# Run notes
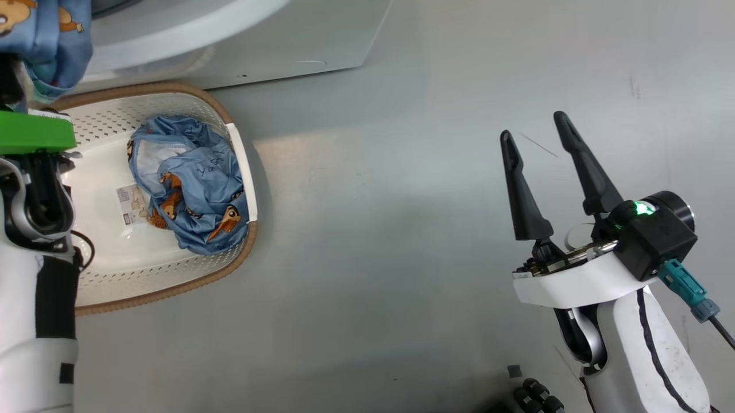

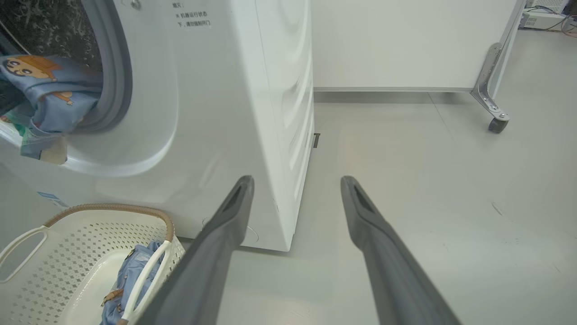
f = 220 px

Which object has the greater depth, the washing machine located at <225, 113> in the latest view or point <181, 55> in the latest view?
washing machine located at <225, 113> in the latest view
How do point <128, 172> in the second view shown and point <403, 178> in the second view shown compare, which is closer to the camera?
point <128, 172> in the second view shown
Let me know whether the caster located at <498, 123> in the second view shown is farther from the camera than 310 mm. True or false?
true
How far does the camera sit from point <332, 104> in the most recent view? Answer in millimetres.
991
